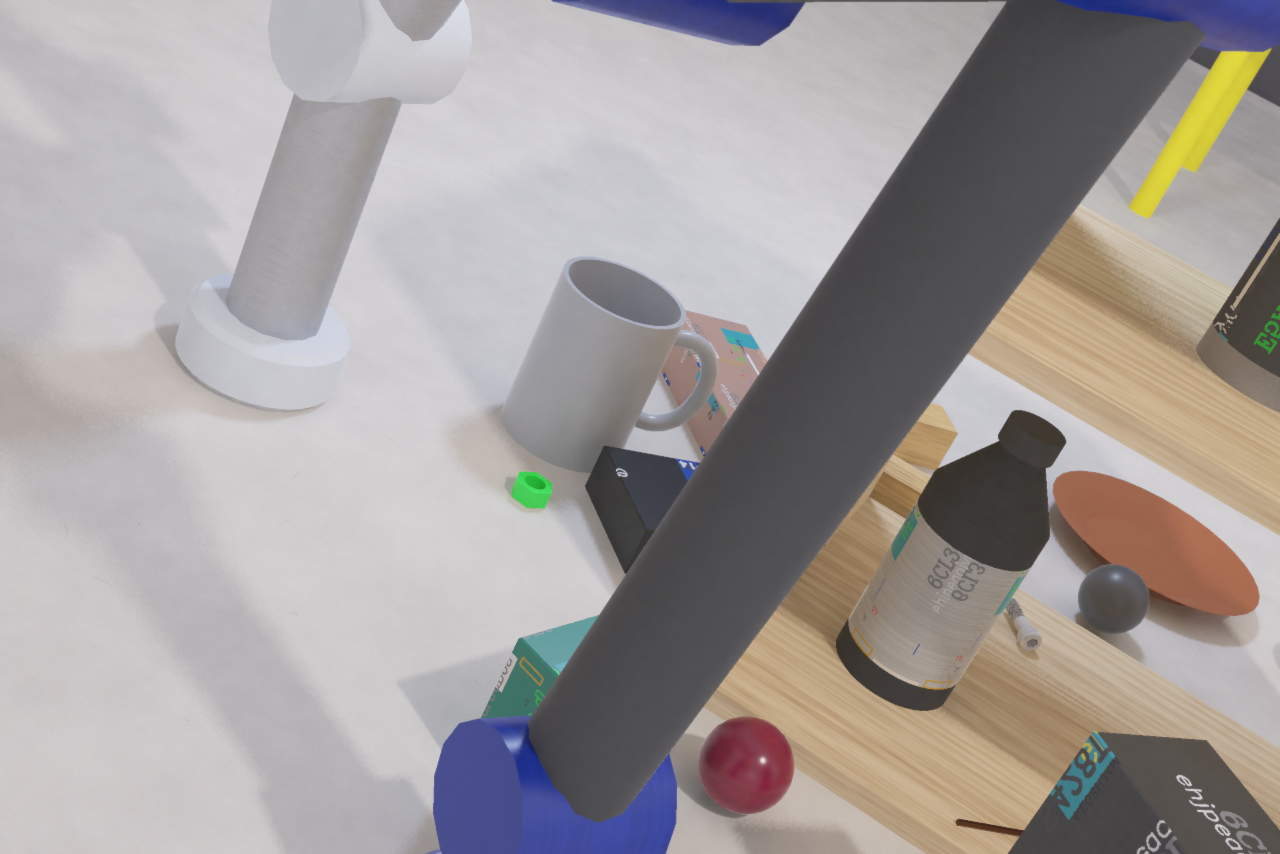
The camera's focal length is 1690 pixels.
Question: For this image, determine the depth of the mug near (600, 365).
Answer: 0.92m

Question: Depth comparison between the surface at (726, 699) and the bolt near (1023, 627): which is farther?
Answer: the bolt near (1023, 627)

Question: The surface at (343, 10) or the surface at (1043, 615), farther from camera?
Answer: the surface at (1043, 615)

